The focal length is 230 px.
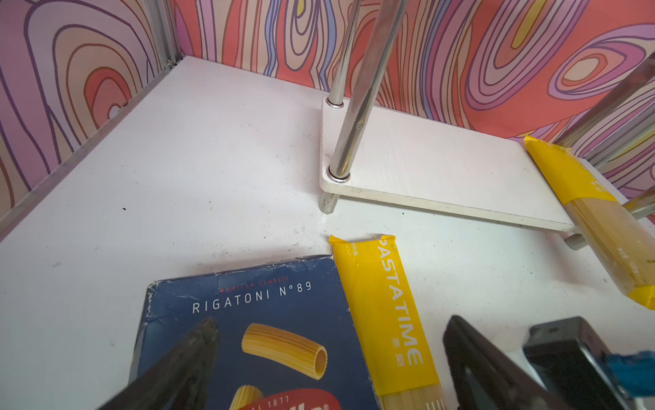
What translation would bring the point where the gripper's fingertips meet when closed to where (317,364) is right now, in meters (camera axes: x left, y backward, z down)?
(0.007, -0.066, 0.056)

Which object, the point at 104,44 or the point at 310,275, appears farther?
the point at 104,44

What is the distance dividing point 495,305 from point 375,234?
17.6cm

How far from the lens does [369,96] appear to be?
0.669 ft

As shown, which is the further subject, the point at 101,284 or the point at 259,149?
the point at 259,149

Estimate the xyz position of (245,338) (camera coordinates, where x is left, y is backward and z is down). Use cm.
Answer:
(5.9, -15.9, 8.9)

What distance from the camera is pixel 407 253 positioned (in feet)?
1.043

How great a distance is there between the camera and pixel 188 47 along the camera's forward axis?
1.693 feet

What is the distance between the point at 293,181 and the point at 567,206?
425 millimetres

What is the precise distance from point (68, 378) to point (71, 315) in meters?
0.046

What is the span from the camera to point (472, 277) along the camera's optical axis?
0.319 metres

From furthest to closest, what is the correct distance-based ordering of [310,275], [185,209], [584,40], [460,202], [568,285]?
[584,40] > [568,285] > [460,202] > [185,209] > [310,275]

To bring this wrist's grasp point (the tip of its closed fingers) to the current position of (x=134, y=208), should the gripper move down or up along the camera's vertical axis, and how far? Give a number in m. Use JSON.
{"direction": "up", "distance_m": 0.042}

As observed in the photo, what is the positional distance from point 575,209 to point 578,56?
1.420 ft

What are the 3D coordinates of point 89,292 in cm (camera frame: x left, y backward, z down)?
(21.7, -20.7, 7.7)

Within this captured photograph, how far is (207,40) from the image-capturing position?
19.94 inches

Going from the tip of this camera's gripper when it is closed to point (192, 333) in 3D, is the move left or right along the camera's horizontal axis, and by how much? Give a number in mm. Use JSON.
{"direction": "left", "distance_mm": 48}

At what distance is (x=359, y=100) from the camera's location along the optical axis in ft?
0.685

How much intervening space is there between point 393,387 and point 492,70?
0.665 m

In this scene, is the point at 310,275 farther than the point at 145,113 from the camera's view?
No

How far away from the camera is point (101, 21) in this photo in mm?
353

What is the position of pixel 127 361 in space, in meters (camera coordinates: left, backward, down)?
(0.164, -0.185, 0.122)

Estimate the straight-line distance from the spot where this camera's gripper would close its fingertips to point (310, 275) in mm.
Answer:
105

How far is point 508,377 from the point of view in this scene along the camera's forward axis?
65 mm

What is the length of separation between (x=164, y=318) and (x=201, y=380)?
0.093m

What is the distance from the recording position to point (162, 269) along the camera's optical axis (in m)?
0.232

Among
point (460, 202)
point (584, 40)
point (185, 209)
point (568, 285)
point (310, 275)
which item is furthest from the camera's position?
point (584, 40)
